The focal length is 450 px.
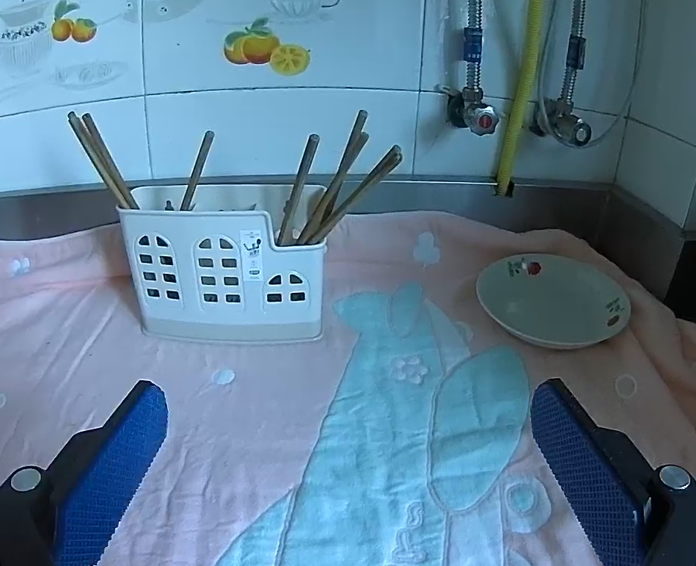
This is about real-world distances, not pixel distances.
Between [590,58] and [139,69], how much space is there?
1.888 feet

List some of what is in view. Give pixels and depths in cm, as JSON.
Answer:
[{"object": "small fruit-patterned dish", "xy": [551, 302], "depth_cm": 49.5}]

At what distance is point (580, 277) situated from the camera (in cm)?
51.1

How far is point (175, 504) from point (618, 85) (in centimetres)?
70.5

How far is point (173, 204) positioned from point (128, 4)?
0.250 metres

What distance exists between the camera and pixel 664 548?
0.049 m

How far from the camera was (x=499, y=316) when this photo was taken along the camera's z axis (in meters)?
0.469

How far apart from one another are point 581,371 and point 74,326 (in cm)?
53.8

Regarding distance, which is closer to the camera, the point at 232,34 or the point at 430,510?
the point at 430,510

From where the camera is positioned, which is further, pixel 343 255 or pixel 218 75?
pixel 343 255

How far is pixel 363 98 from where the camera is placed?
0.498 meters

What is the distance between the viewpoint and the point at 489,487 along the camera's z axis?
0.304 metres

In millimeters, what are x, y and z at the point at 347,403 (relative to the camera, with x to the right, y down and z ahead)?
(-1, 103, 379)

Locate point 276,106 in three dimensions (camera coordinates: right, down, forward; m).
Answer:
(-0.083, -0.203, 0.491)

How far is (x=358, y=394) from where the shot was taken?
0.388m

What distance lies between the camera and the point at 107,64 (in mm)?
432

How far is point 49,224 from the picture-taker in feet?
1.632
